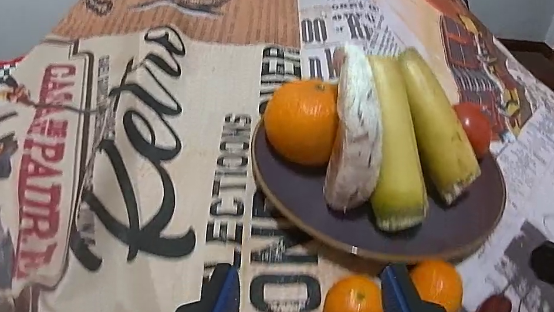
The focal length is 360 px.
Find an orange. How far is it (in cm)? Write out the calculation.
Location: (300, 118)
Edges: (300, 80), (300, 164)
Span in the image = 164 - 80 = 84 px
True span ≈ 5.7 cm
Depth = focal length · true span / span in the image = 360 · 5.7 / 84 = 24.4 cm
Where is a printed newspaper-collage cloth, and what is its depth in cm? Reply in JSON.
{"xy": [58, 227], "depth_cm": 20.3}
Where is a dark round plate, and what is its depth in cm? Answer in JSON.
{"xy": [453, 232], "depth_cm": 22.5}
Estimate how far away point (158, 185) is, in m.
0.241
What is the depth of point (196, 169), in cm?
25.3
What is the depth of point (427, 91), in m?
0.237
